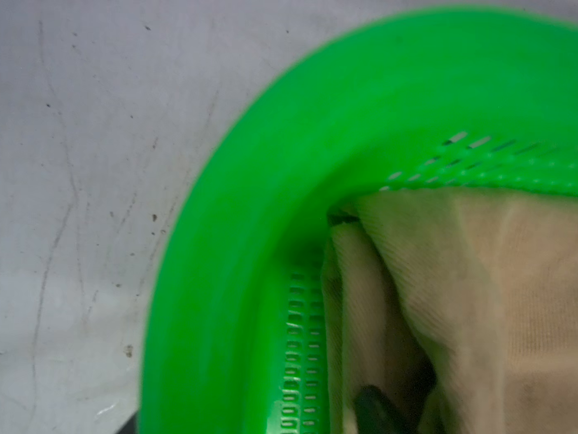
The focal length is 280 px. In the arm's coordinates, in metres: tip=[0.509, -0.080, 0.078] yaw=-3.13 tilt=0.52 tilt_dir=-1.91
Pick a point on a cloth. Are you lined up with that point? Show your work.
Cloth: at (512, 292)
Spot straight below the gripper: (256, 347)
Gap right in the image: about 0.092 m
Gap up in the image: about 0.033 m
Image right, in the arm's axes = (cos(yaw), sin(yaw)) = (cos(-3.13), sin(-3.13)) = (-1.000, -0.012)
Image up, in the arm's axes = (-sin(yaw), cos(yaw)) = (0.012, -1.000)
Move = gap right * image right + gap up * image up = 0.092 * (-1.000, -0.012) + 0.033 * (0.012, -1.000) = (-0.092, -0.034) m
New position = tip + move = (0.509, -0.080) + (-0.092, -0.034) = (0.417, -0.114) m
Length of the move = sqrt((-0.092)^2 + (-0.034)^2) = 0.098 m
Lined up (within 0.02 m)? 0.098 >= 0.02, so no
